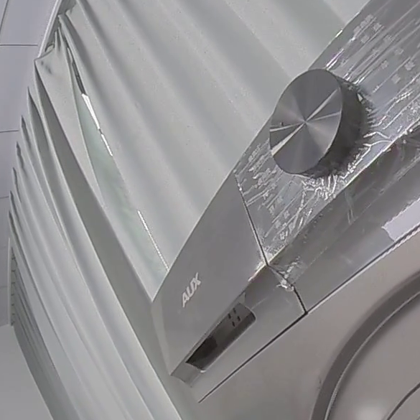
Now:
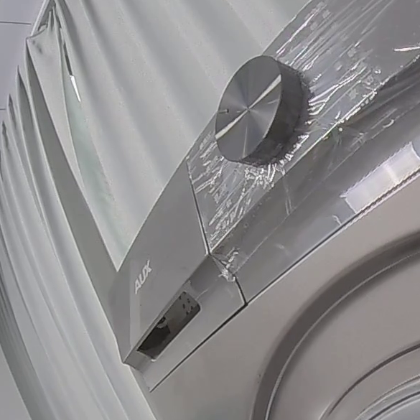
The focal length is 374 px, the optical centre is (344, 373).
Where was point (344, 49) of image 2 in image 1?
[401, 63]
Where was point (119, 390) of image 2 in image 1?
[152, 405]
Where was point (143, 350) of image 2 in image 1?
[192, 362]
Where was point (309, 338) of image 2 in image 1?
[370, 344]
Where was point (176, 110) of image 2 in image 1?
[196, 126]
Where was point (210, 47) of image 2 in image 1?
[224, 62]
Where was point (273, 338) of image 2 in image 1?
[333, 345]
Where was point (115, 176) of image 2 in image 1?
[136, 194]
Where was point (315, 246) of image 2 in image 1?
[378, 255]
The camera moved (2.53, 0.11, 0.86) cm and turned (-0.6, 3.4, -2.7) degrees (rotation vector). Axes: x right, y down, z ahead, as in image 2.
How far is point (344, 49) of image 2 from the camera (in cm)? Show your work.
Same point in image 1: (401, 63)
Lens distortion: too large to triangulate
Depth by eye ≈ 14.4 cm
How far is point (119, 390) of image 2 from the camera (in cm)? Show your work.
Same point in image 1: (152, 405)
Lens distortion: too large to triangulate
Depth by eye ≈ 135.9 cm
